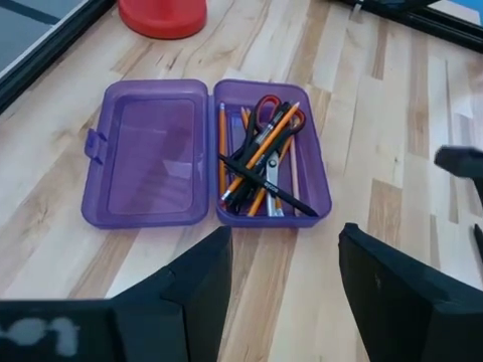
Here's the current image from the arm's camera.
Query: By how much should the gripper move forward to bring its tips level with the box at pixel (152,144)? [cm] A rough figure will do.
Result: about 32cm
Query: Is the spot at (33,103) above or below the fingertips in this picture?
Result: above
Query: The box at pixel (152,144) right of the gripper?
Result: no
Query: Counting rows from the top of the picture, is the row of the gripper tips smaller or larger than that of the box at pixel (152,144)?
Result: larger
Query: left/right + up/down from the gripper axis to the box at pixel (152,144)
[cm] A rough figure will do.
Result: left: 15cm and down: 4cm
